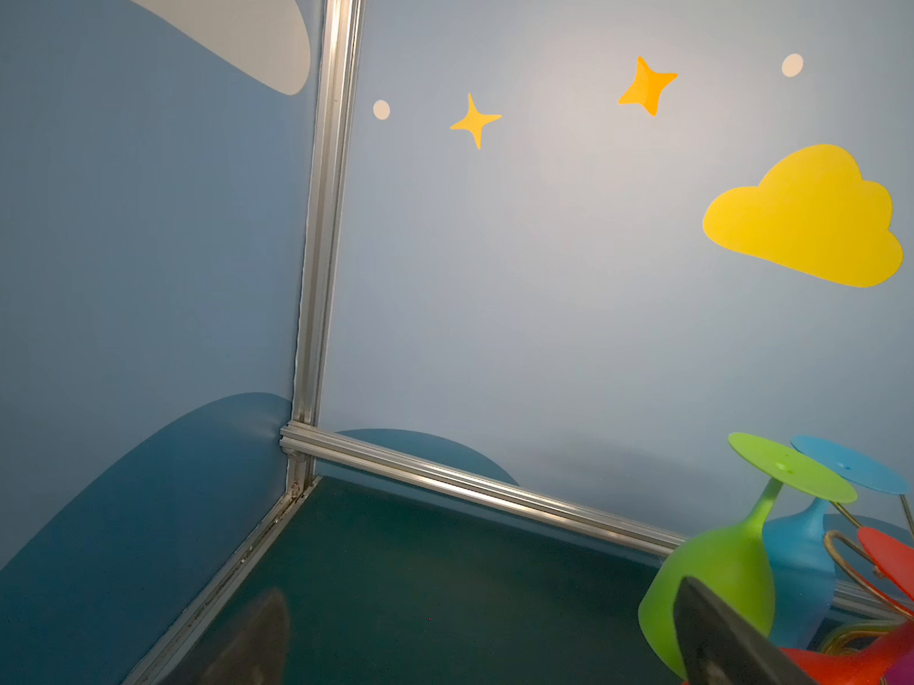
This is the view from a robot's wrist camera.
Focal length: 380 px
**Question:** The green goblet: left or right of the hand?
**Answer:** To grasp the green goblet, the jaws have to slide right.

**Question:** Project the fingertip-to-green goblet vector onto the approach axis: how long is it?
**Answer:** Projected onto the approach axis, the distance from the fingertips to the green goblet comes to 13.2 cm.

